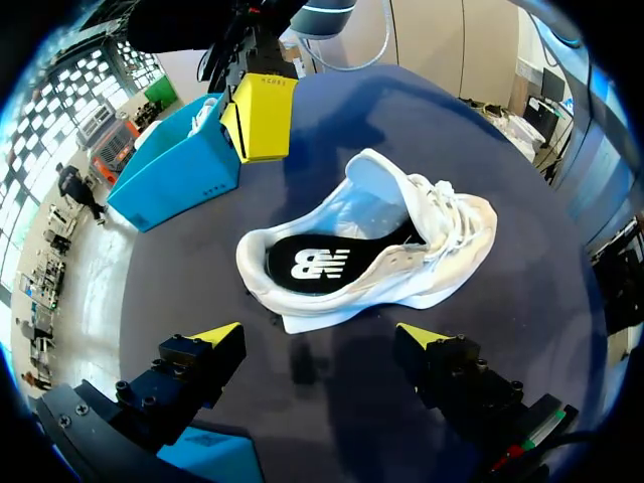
How much is the distance from the spot at pixel x=464, y=280 to the dark insole at pixel x=307, y=264?
(A) 5.4 cm
(B) 16.4 cm
(C) 9.4 cm
(D) 3.1 cm
Answer: B
What's the camera depth reading for the dark insole at pixel x=307, y=264?
(A) 11.5 cm
(B) 7.1 cm
(C) 18.5 cm
(D) 29.7 cm
Answer: C
Answer this for the image: the spot at pixel x=249, y=102 closer to the camera than the sneaker at pixel x=372, y=248?
(A) Yes
(B) No
Answer: A
Let me know how far beyond the spot at pixel x=262, y=239 the spot at pixel x=347, y=373 sits along the viewing direction.
(A) 5.7 cm
(B) 2.7 cm
(C) 1.2 cm
(D) 0.6 cm
Answer: B
Where along the depth axis is the spot at pixel x=493, y=279, counting from the camera?
(A) 20.2 cm
(B) 31.8 cm
(C) 50.0 cm
(D) 78.5 cm
Answer: A
Find the distance between the spot at pixel x=497, y=201 and the camera.
(A) 16.4 cm
(B) 10.8 cm
(C) 25.0 cm
(D) 7.1 cm
Answer: C
How far does the spot at pixel x=181, y=258 lie from the point of view of this shot?
(A) 32.3 cm
(B) 65.6 cm
Answer: A
